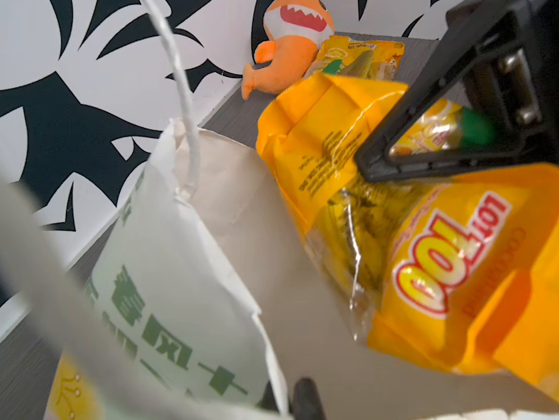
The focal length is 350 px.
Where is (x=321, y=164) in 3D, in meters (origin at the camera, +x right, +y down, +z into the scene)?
(0.020, -0.020, 0.158)

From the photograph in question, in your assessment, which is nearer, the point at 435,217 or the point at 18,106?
the point at 435,217

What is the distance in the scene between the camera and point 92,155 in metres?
0.50

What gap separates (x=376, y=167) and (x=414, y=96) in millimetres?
31

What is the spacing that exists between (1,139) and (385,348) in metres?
0.47

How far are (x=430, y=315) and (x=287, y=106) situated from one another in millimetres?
112

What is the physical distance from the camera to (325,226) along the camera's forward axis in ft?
0.49

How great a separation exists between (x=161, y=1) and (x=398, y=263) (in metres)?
0.55

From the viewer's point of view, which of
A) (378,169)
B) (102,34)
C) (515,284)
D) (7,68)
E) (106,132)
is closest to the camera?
(515,284)

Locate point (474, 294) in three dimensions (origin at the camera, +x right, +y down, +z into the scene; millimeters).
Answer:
(61, 25, 108)

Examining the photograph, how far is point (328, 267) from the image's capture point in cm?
15.1

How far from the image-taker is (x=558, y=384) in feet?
0.36

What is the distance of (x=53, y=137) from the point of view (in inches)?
17.77

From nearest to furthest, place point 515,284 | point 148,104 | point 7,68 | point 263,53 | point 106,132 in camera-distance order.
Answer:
point 515,284 < point 7,68 < point 106,132 < point 148,104 < point 263,53

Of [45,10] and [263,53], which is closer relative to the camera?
[45,10]

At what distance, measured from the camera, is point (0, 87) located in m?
0.40

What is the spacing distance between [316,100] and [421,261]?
0.09 m

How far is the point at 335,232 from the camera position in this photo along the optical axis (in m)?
0.15

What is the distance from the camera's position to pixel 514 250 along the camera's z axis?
105 mm

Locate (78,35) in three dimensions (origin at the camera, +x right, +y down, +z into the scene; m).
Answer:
(-0.256, -0.208, 0.445)

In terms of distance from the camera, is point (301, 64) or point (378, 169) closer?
point (378, 169)

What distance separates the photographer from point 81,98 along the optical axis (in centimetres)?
46.6

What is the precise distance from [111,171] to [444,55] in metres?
0.50
